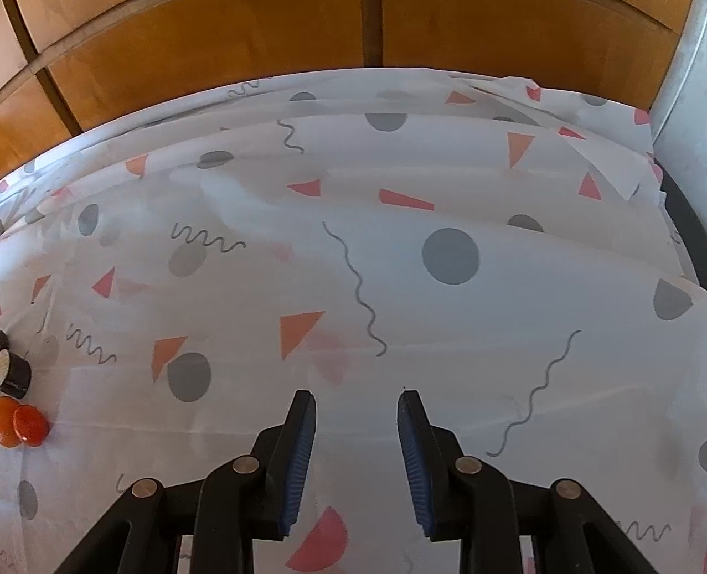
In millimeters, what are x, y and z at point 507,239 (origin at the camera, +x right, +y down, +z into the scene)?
(80, -26, 162)

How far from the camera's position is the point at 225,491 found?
63mm

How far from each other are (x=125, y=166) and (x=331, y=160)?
180 millimetres

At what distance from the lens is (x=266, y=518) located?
0.060m

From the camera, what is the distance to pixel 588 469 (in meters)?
0.132

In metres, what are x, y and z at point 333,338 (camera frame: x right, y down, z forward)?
(-0.011, 0.028, 0.183)

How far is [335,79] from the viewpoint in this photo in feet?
0.968

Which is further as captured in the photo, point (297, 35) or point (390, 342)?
point (297, 35)

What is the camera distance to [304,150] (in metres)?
0.236

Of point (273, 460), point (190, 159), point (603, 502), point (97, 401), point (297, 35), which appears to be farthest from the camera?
point (297, 35)

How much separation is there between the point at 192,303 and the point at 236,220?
67 millimetres

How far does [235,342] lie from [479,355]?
0.136 m

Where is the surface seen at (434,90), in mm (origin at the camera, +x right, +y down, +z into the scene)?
(79, -196, 290)

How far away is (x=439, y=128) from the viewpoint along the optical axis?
0.739 feet

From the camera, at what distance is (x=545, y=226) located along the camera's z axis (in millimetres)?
215

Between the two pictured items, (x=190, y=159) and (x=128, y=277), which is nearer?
(x=128, y=277)

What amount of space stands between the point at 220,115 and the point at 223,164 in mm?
90

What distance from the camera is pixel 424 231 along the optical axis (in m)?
0.176

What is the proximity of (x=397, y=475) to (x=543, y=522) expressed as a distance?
0.098m

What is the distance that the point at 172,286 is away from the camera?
20.9 cm

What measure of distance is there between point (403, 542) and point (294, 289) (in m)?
0.152

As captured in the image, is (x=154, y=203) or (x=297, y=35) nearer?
(x=154, y=203)

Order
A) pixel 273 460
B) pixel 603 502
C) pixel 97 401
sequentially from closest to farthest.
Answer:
pixel 273 460 → pixel 603 502 → pixel 97 401
